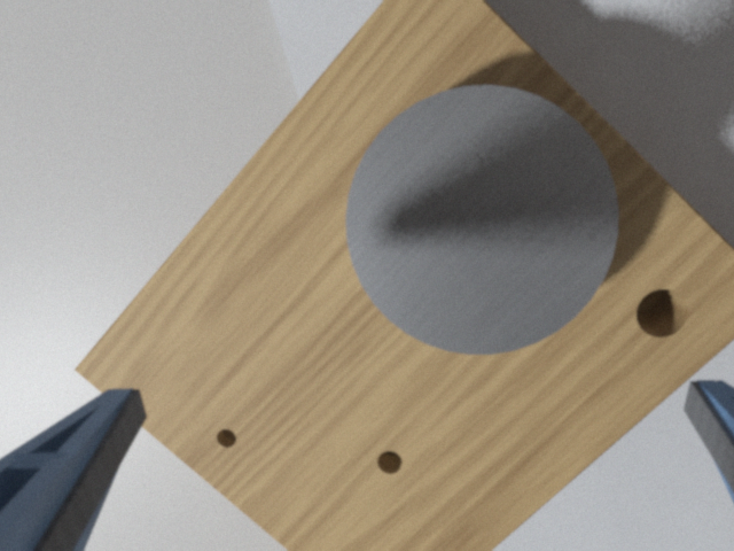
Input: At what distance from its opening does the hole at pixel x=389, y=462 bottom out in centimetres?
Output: ~0.8 cm.
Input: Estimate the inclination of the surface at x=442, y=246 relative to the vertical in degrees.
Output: ~90 degrees.
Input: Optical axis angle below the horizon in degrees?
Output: ~75 degrees.
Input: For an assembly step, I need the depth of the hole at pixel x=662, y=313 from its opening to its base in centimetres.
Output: ~1.5 cm.
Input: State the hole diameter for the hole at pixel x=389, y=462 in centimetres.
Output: ~0.5 cm.
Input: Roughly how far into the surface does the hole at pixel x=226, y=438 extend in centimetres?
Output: ~0.3 cm.
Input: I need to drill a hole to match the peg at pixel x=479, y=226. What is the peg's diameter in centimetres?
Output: ~4.6 cm.
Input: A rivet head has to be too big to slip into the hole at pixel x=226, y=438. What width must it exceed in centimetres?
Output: ~0.4 cm.
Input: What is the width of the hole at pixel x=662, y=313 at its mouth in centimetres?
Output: ~1.0 cm.
